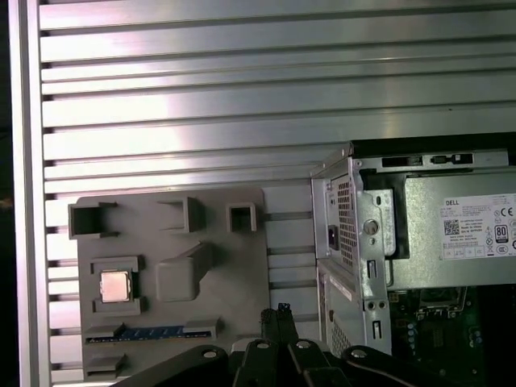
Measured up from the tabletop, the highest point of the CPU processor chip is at 0.7 inches.
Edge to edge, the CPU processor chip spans 1.3 inches.
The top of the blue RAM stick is 1.2 inches above the tabletop.
